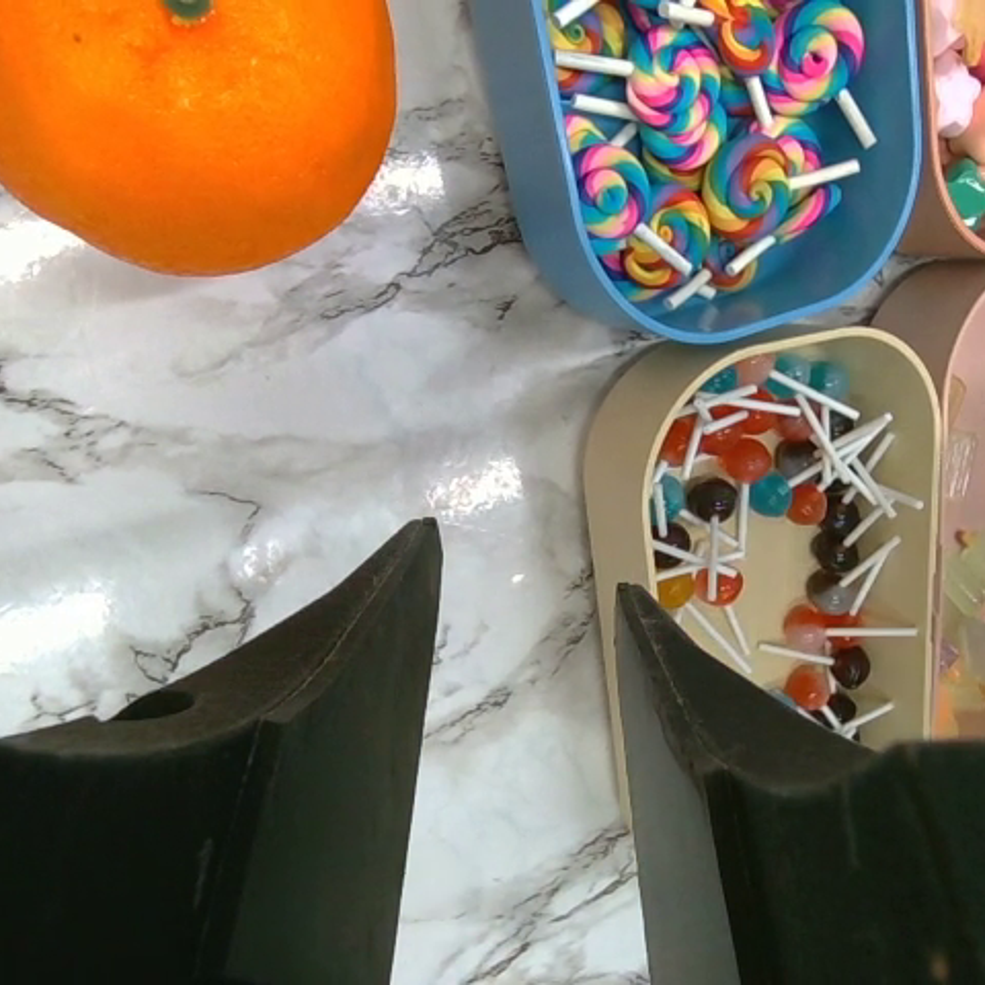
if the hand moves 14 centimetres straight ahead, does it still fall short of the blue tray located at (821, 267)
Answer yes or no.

no

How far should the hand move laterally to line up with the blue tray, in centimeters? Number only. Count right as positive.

7.9

